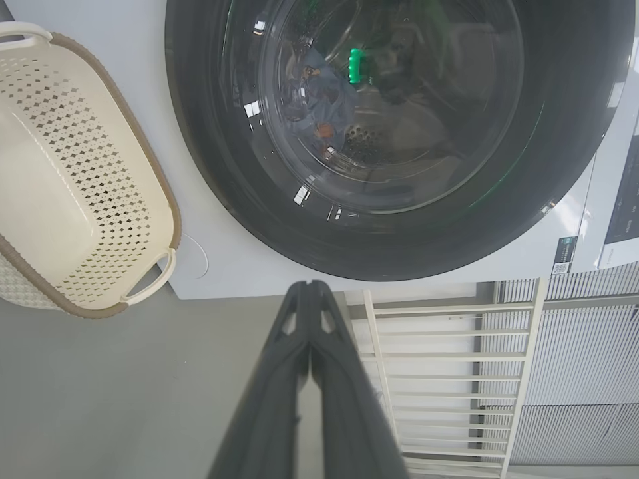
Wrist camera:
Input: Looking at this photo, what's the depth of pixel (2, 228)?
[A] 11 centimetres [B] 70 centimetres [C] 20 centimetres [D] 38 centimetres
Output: D
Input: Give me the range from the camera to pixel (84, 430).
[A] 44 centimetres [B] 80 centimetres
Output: A
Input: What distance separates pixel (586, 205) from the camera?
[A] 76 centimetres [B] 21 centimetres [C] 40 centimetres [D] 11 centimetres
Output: C
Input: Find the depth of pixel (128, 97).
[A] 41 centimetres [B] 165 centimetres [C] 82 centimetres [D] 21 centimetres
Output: A
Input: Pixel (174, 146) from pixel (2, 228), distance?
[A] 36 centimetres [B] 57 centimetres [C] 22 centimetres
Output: C
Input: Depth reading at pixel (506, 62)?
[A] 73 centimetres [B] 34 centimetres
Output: B
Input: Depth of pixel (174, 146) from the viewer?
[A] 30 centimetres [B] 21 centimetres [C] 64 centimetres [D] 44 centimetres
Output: D
